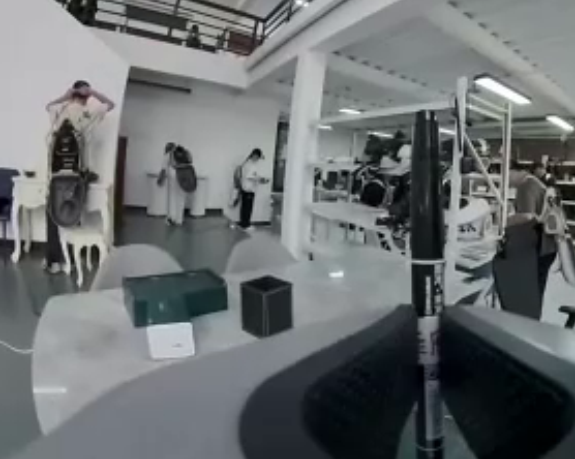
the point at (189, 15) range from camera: 5.39m
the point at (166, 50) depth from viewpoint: 4.97m
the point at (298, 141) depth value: 3.44m
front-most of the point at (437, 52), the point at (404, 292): The point at (404, 292)
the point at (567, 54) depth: 2.12m
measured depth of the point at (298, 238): 3.64m
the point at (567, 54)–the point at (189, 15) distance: 6.38m
